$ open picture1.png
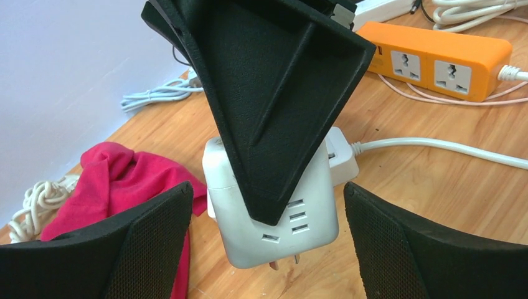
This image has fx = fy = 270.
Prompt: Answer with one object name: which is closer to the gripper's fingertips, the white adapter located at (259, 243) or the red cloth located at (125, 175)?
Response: the white adapter

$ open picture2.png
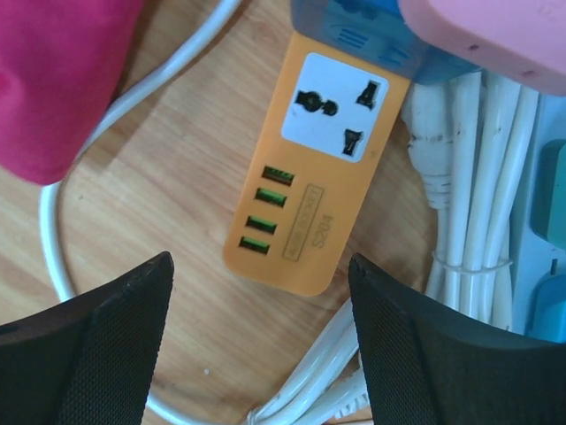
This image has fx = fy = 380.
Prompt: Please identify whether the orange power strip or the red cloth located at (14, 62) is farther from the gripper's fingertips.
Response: the red cloth

